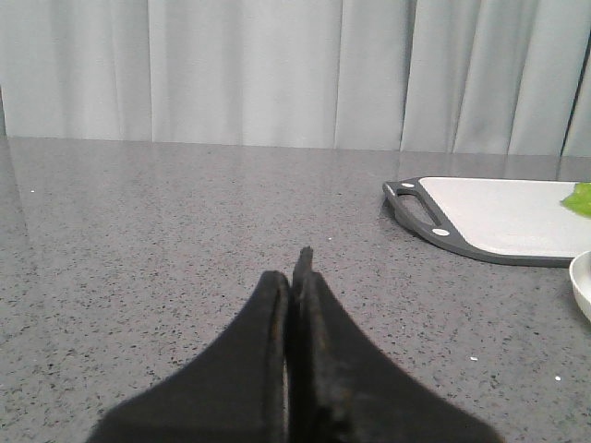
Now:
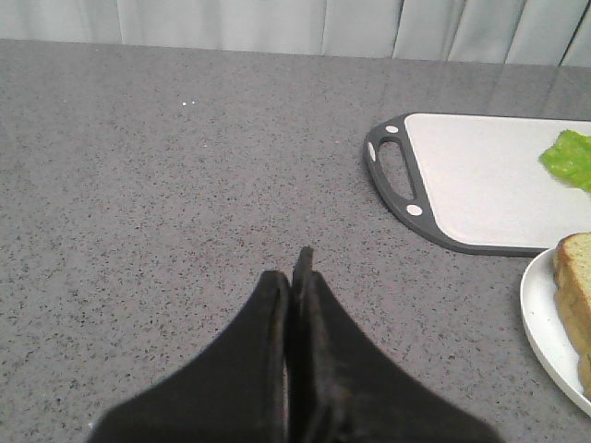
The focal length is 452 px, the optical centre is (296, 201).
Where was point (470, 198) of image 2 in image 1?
[497, 226]
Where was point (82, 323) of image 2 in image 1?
[86, 306]
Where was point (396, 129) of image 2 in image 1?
[412, 185]
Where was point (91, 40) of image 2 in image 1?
[125, 138]
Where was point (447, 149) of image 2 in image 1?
[465, 197]
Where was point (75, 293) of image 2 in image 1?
[82, 285]
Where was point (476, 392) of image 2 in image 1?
[543, 367]
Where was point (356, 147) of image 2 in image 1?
[374, 197]
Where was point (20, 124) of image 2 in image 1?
[49, 181]
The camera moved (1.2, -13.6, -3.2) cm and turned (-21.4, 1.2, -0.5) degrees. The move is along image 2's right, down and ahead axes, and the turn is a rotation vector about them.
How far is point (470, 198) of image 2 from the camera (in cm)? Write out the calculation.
Match in image 1: (497, 226)
Lens distortion: small
With the camera's turn undone = (497, 226) rotated by (21.4, -1.2, 0.5) degrees = (496, 55)
Disparity in y = 55 - 198 = -143 px
Pixels from centre = 55 - 201 = -146 px
Depth = (focal length · move down - pixels from centre · move ahead) / disparity = (452 · (-13.6) - (-146) · (-3.2)) / (-143) = (-6147.2 - 467.2) / (-143) = -6614.4 / (-143) = 46.3 cm
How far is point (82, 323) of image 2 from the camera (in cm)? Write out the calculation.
Match in image 1: (86, 306)
Lens distortion: small
With the camera's turn undone = (86, 306) rotated by (21.4, -1.2, 0.5) degrees = (77, 133)
Disparity in y = 133 - 323 = -190 px
Pixels from centre = 133 - 201 = -68 px
Depth = (focal length · move down - pixels from centre · move ahead) / disparity = (452 · (-13.6) - (-68) · (-3.2)) / (-190) = (-6147.2 - 217.6) / (-190) = -6364.8 / (-190) = 33.5 cm
